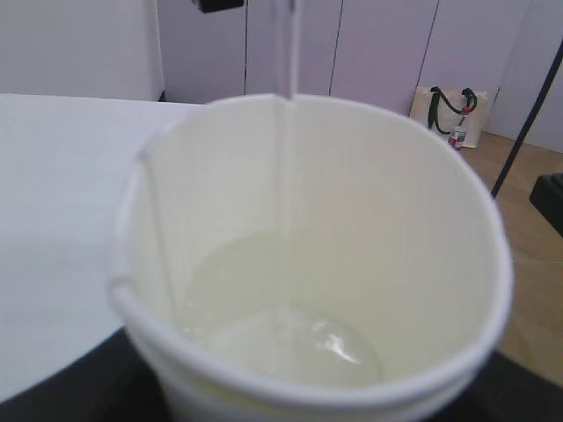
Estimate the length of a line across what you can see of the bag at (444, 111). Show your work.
Physical size ≈ 33.0 cm
Edges: (412, 103), (484, 122)
Size in the image = √((484 − 412)² + (122 − 103)²) = 74 px
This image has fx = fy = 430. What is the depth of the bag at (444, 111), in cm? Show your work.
Distance = focal length × physical size ÷ size in the image = 430 × 33.0 ÷ 74 = 191.8 cm
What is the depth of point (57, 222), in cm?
29.7
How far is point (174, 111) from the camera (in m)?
0.454
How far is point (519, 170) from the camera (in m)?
1.791
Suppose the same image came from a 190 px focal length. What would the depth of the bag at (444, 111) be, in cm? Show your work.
Distance = focal length × physical size ÷ size in the image = 190 × 33.0 ÷ 74 = 84.7 cm
